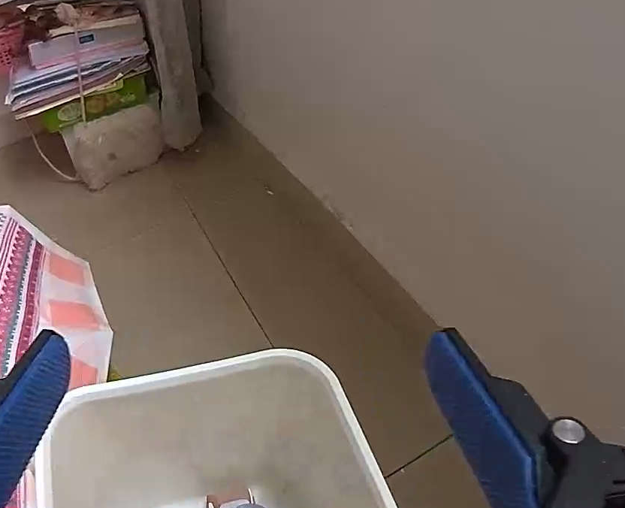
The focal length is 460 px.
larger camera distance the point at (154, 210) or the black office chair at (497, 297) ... Can't see any black office chair.
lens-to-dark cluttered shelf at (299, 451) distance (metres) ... Dark cluttered shelf not visible.
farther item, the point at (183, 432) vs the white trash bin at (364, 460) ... point at (183, 432)
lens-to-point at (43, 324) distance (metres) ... 0.424
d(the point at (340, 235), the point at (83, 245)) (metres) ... 0.498
